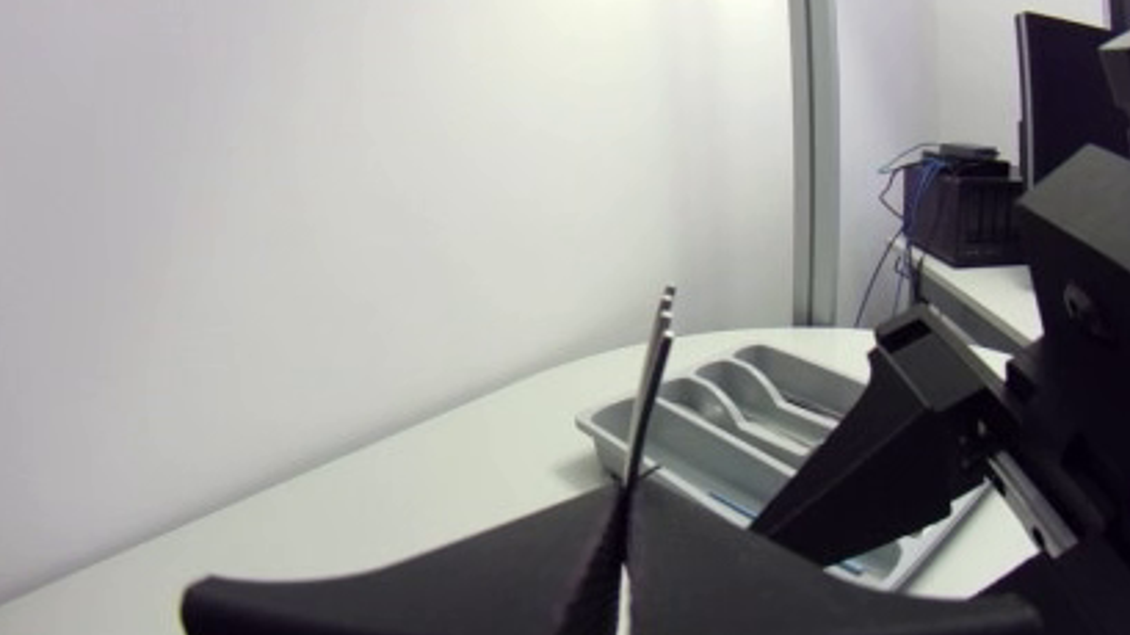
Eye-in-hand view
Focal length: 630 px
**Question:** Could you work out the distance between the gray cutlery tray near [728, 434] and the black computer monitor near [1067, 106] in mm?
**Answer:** 949 millimetres

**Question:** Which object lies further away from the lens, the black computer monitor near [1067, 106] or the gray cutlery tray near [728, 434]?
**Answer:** the black computer monitor

